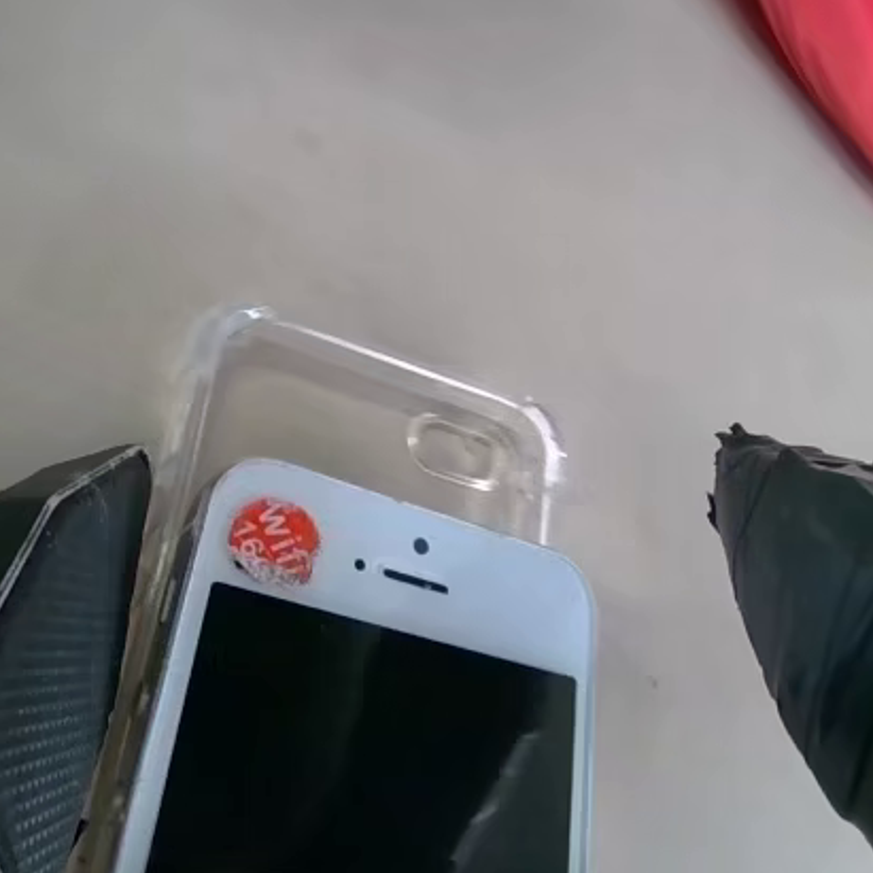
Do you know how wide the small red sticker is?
0.011 m.
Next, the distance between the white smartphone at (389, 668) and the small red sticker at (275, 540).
0.020 m.
